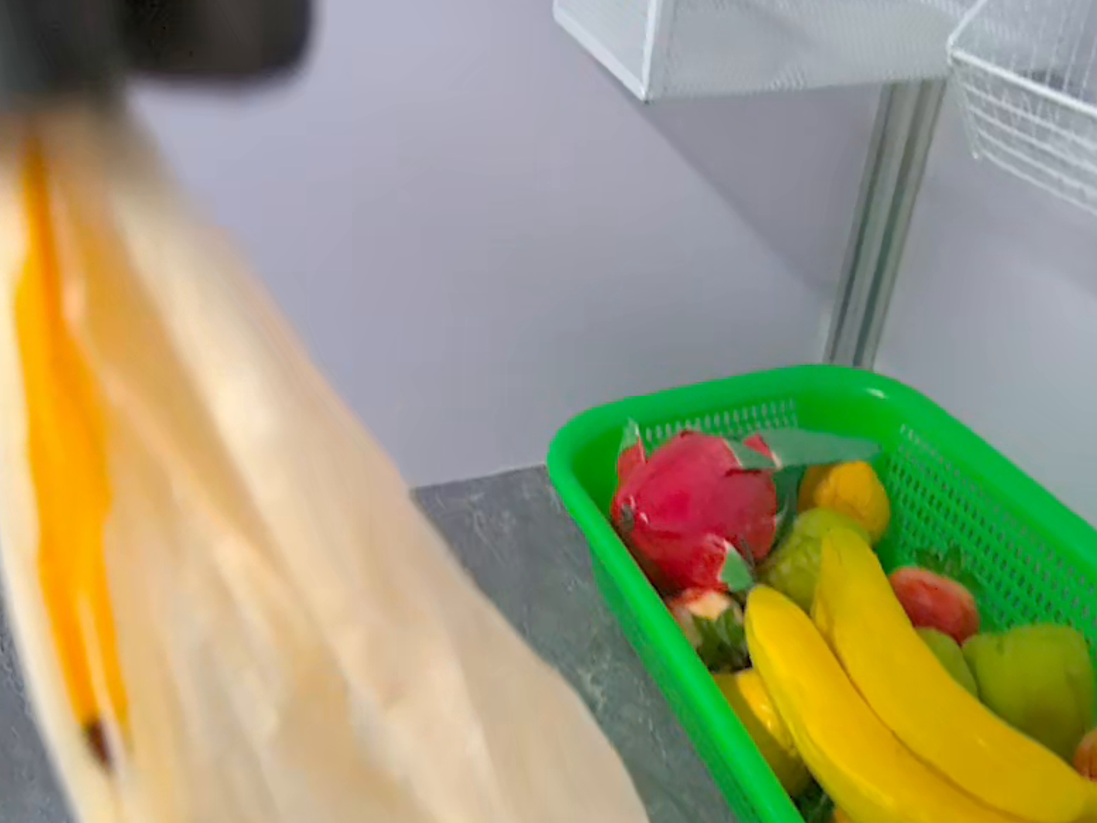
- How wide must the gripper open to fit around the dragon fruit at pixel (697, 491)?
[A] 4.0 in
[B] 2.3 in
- [A] 4.0 in
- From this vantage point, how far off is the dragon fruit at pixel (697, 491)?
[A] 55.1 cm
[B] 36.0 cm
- [A] 55.1 cm
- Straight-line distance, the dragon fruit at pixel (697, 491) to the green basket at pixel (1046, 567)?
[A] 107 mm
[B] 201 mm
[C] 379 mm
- [B] 201 mm
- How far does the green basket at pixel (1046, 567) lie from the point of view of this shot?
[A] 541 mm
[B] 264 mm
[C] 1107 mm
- [A] 541 mm
